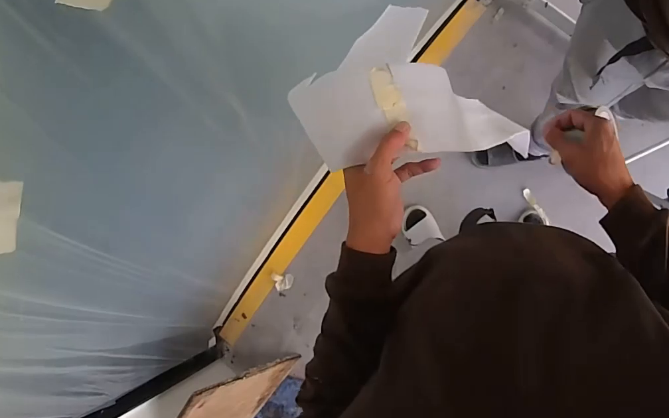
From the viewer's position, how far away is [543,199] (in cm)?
121.3

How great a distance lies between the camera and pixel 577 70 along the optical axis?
0.687m

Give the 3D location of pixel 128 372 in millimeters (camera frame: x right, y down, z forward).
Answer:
(-637, 483, 1038)

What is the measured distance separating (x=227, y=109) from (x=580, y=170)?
0.604 m

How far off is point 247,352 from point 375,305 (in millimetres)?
1368

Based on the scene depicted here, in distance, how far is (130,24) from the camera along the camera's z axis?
431mm

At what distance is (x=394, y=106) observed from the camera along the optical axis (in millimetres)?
406

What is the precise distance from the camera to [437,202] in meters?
1.308

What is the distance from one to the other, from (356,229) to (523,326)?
0.651 feet

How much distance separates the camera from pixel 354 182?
1.337ft

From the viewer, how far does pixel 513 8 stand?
120.2cm

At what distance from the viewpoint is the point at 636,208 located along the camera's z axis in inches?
12.78

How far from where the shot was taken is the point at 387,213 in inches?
15.89

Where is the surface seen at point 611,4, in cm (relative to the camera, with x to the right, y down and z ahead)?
(42.9, -33.0, 47.9)

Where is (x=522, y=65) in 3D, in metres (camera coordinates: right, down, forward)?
(0.629, -0.493, 1.225)
